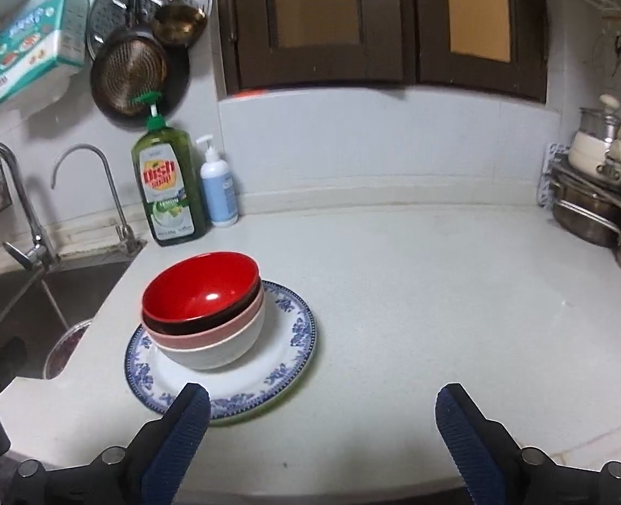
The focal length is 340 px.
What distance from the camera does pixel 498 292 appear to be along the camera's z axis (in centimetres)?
41.0

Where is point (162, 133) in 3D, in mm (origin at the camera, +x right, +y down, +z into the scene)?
(-259, -214, 524)

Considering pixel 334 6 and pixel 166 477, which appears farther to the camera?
pixel 334 6

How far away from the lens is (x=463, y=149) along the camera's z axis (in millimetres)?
643

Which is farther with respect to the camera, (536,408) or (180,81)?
(180,81)

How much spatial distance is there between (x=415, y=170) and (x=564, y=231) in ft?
1.172

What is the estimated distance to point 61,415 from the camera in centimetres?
27.3

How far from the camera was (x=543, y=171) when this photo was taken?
631 mm

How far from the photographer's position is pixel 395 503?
0.705 ft

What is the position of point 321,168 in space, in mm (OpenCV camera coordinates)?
(22, -171, 669)

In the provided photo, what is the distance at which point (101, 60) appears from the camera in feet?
1.602

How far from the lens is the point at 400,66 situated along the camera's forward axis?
0.528 metres

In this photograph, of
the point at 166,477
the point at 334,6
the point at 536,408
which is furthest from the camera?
the point at 334,6

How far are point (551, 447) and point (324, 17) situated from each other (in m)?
0.765

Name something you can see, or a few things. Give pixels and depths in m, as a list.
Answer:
- white bowl (215, 354): 0.278 m
- blue-patterned white plate (288, 349): 0.322 m
- red bowl (199, 289): 0.356 m

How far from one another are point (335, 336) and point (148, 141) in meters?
0.453

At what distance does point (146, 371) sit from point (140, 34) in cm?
58.4

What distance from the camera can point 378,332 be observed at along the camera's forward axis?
365mm
